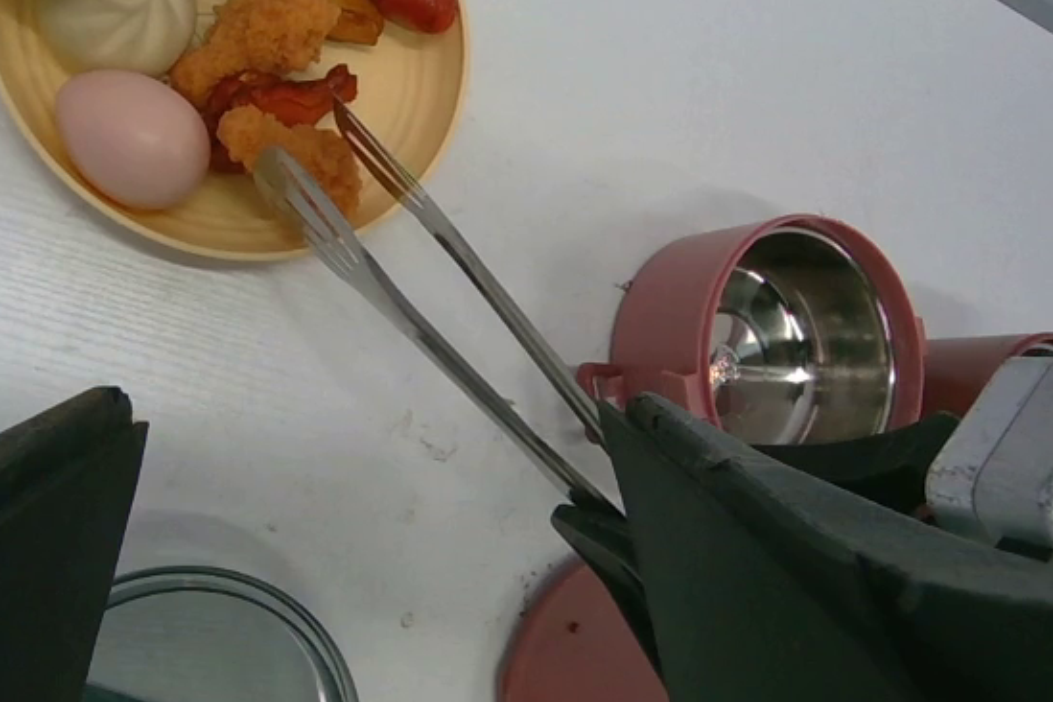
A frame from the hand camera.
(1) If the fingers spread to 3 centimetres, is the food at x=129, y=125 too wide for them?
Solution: yes
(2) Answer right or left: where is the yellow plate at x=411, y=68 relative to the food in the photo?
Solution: right
